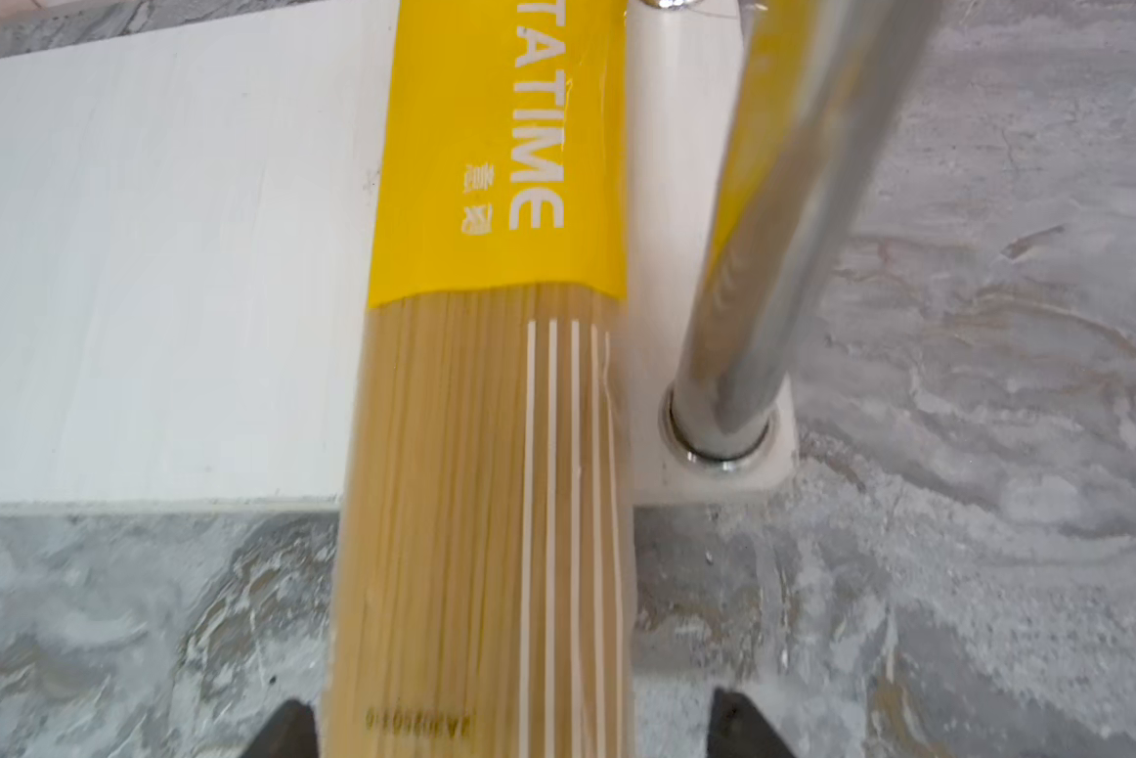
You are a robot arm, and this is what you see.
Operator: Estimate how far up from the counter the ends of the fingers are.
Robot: 14.8 centimeters
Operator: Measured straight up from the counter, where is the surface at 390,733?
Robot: 9.1 centimeters
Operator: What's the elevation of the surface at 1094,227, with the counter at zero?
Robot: 0.0 centimeters
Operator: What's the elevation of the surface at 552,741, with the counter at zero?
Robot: 9.1 centimeters
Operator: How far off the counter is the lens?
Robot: 25.2 centimeters
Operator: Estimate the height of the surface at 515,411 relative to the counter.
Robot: 9.2 centimeters
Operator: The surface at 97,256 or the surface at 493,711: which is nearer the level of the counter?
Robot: the surface at 97,256
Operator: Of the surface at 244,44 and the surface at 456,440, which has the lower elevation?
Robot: the surface at 244,44
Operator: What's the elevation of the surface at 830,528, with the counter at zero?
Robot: 0.0 centimeters
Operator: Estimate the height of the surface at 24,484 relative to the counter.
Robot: 6.4 centimeters
